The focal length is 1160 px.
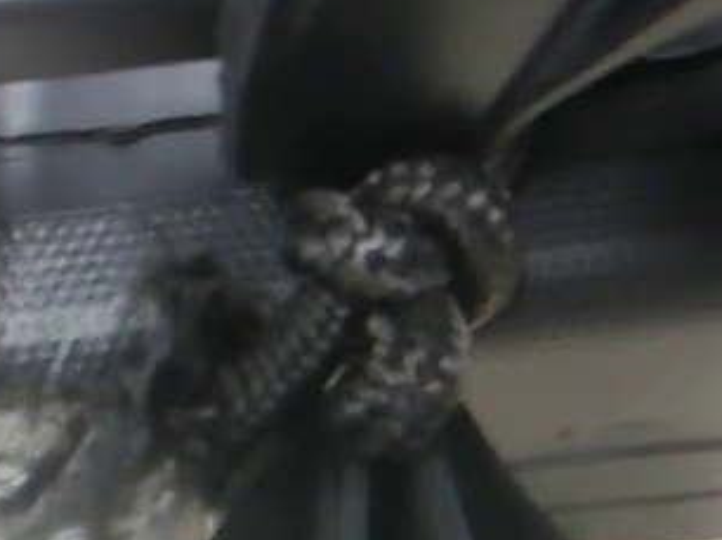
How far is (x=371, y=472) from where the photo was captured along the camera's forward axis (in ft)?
0.316

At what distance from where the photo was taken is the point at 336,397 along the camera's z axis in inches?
4.19

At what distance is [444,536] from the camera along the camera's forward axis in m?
0.085

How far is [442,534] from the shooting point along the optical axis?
8.6 centimetres

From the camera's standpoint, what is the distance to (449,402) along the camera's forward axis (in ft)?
0.349
